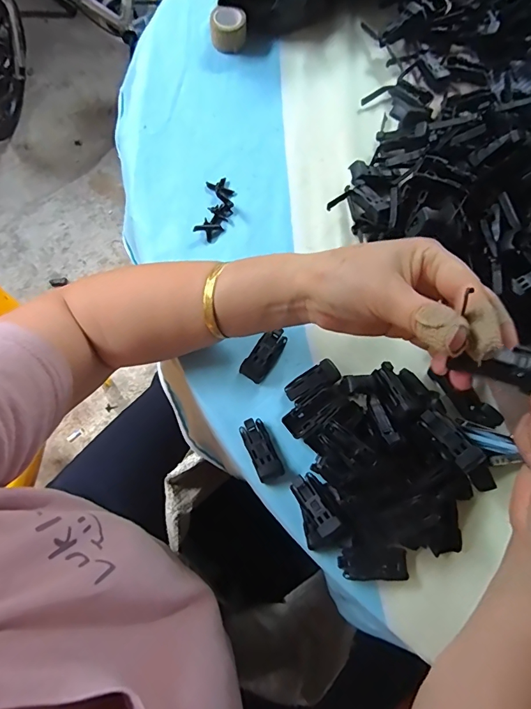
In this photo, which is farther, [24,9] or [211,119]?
[24,9]

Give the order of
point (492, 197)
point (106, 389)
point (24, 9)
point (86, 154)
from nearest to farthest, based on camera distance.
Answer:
point (492, 197) < point (106, 389) < point (86, 154) < point (24, 9)

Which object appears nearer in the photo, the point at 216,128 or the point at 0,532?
the point at 0,532

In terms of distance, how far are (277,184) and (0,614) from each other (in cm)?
37.5

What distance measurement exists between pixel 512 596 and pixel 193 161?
1.392 feet

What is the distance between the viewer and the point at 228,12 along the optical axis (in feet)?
1.429

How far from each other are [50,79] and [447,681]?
2.058 meters

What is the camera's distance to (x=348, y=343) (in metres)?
0.366

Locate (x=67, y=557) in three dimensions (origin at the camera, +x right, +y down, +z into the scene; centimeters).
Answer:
(-11.3, 11.5, 23.8)

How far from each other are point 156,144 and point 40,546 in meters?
0.367

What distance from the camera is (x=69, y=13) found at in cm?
172.7

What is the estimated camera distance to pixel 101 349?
31.8 cm

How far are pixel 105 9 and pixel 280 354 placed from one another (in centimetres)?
153.1

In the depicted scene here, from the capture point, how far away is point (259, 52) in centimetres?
45.8

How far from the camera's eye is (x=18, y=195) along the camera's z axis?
1.435 meters

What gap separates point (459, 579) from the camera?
0.302 meters

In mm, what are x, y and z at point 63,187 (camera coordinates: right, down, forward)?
(-685, -566, 1417)

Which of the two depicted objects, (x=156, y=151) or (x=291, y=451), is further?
(x=156, y=151)

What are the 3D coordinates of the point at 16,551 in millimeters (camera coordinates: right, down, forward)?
(-123, 97, 207)

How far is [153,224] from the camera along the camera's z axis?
1.294 feet

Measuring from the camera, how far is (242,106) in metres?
0.433

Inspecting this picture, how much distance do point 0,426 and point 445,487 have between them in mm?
284

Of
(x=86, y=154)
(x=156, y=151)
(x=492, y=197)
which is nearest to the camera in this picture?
(x=492, y=197)
